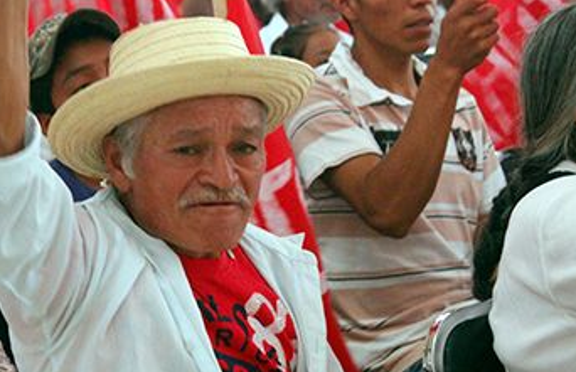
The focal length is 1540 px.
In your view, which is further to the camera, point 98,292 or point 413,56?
point 413,56

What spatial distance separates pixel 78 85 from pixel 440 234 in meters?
1.01

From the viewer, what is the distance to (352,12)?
176 inches

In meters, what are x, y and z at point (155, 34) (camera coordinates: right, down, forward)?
(-0.23, -0.26, 2.63)

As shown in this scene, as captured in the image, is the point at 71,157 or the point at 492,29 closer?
the point at 71,157

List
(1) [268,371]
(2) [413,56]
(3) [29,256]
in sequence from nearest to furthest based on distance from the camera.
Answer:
(3) [29,256], (1) [268,371], (2) [413,56]

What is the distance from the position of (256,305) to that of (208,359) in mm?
242

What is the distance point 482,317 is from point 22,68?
3.92 feet

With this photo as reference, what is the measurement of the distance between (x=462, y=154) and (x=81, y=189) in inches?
41.3

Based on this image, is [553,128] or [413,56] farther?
[413,56]

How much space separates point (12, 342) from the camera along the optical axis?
2479 millimetres

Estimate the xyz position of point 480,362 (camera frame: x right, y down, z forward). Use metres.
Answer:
(0.37, 0.34, 2.95)

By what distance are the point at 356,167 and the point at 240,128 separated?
4.06 feet

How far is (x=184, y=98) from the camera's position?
2.57 m

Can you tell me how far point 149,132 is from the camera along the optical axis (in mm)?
2585

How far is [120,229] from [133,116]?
0.19m

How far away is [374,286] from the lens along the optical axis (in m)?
3.91

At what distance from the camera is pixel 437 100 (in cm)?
367

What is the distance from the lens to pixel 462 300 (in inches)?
156

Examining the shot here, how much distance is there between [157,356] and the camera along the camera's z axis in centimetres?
249

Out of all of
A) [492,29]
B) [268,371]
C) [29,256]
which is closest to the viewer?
[29,256]

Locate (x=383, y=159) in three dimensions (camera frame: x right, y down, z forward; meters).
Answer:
(0.23, -0.07, 3.77)

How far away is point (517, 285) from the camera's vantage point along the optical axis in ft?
9.24
